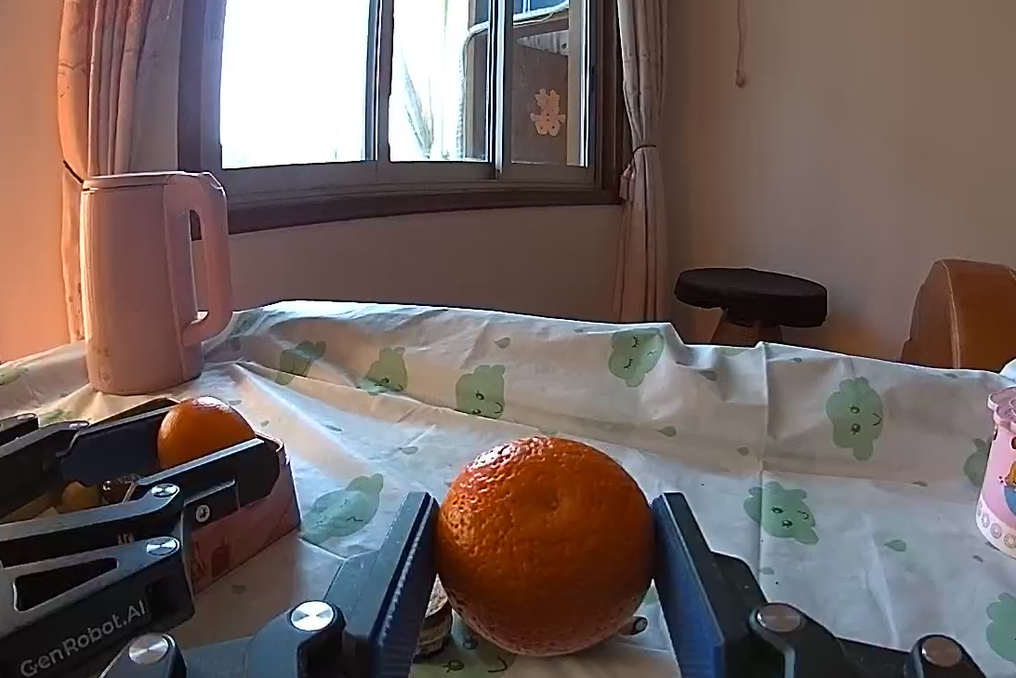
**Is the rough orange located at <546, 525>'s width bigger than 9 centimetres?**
no

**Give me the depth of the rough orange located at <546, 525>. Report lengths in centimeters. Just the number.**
10.1

